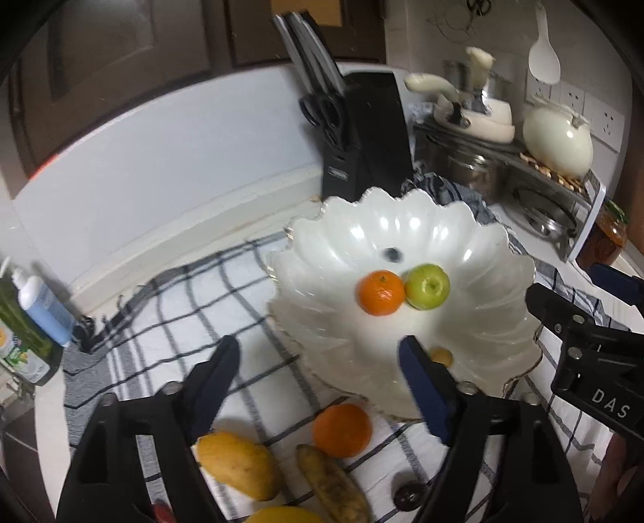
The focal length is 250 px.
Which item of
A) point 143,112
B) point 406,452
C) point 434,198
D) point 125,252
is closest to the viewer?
point 406,452

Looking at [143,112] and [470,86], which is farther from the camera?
[470,86]

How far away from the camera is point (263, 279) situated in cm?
31.6

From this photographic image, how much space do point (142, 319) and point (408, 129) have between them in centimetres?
57.0

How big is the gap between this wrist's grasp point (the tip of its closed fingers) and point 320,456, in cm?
10.7

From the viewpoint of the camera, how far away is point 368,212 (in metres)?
0.315

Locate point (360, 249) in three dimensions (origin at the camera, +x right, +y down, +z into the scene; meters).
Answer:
(0.054, -0.031, 0.317)

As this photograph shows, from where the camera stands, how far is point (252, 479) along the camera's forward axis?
0.431ft

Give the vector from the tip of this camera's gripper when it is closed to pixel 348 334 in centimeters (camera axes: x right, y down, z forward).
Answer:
(3.0, 2.6, 11.2)

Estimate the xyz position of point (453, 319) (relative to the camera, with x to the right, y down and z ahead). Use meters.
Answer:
(0.149, 0.051, 0.243)

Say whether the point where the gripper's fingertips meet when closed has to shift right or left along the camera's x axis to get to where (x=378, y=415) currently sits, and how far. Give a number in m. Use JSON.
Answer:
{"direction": "right", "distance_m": 0.052}

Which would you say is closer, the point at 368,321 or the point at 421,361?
the point at 421,361

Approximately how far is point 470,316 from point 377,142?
0.268m

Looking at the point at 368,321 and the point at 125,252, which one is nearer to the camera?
the point at 368,321

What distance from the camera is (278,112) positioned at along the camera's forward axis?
0.331 m

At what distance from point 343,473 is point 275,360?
130 mm

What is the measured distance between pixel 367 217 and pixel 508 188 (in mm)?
379

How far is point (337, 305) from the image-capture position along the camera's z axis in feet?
0.883

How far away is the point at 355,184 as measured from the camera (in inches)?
13.84

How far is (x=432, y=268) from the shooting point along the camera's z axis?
0.230 m

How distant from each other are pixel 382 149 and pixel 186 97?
29.9 cm

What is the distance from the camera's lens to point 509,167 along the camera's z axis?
1.192ft

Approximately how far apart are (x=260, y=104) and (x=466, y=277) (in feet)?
1.256

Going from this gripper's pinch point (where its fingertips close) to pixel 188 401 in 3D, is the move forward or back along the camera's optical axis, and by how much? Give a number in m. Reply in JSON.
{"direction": "back", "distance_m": 0.066}

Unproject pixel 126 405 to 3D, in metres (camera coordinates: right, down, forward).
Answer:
(-0.067, 0.046, 0.057)

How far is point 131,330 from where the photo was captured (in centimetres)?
26.8

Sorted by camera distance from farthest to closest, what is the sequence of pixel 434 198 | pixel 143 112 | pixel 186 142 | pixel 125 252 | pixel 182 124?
1. pixel 434 198
2. pixel 125 252
3. pixel 186 142
4. pixel 182 124
5. pixel 143 112
